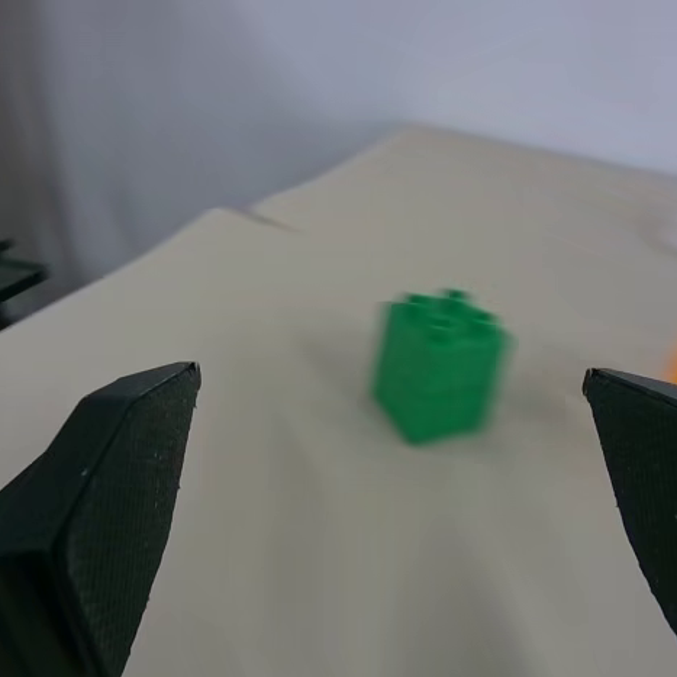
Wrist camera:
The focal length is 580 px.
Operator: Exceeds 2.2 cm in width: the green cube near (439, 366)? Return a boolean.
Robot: True
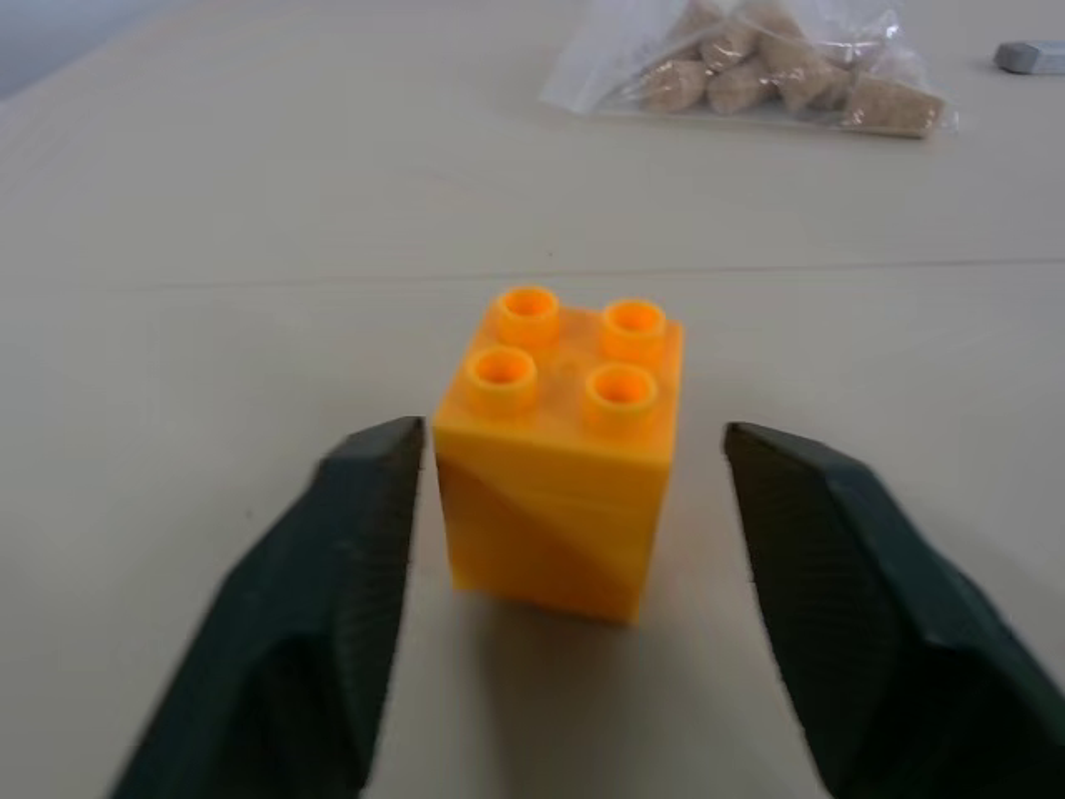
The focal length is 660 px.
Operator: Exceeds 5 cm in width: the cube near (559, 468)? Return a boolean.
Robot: False
